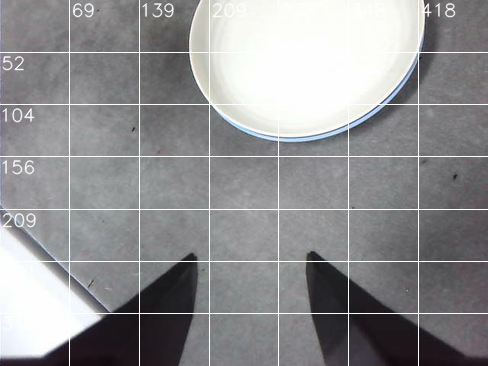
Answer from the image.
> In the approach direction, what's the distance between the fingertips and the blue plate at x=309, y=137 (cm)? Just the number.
17.8
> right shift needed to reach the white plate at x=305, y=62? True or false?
true
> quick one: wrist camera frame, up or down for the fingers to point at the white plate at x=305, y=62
up
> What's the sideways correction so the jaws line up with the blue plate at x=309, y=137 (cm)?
4.9 to the right
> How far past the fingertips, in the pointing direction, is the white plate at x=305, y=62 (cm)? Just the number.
23.1
